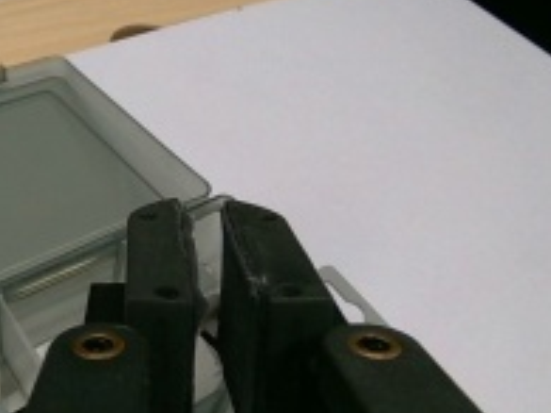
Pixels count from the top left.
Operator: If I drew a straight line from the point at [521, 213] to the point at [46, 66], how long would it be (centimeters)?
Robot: I'd say 26.0 centimeters.
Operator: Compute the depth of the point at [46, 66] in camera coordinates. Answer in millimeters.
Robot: The camera is 303 millimeters from the point at [46, 66].
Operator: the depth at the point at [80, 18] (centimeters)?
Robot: I'd estimate 38.7 centimeters.
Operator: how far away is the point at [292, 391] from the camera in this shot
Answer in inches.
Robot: I'd estimate 3.1 inches.
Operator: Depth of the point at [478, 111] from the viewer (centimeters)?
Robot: 40.5 centimeters, roughly.
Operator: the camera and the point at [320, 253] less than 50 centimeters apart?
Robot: yes
